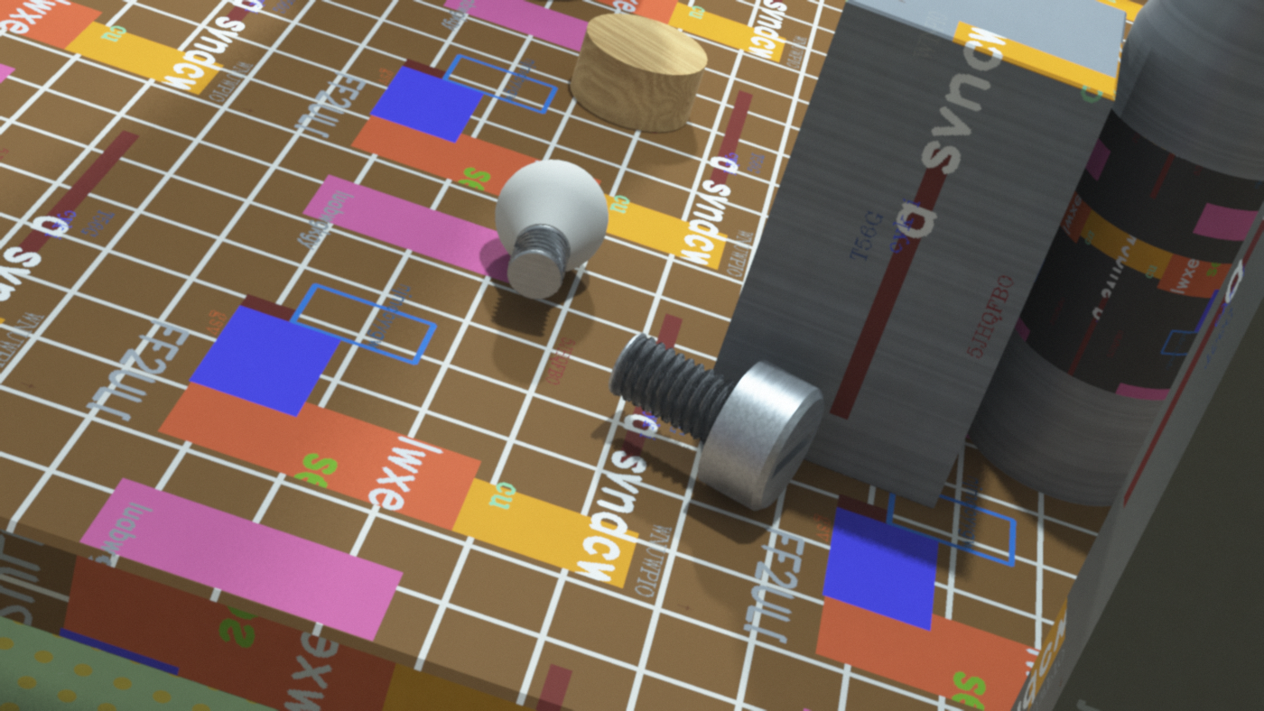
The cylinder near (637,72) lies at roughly 77.5 centimeters from the camera.
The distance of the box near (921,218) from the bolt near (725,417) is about 7.5 centimeters.
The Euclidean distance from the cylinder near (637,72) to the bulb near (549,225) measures 13.3 centimeters.
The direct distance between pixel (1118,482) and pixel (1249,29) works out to 14.6 centimeters.
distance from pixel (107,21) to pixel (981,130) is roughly 32.0 centimeters
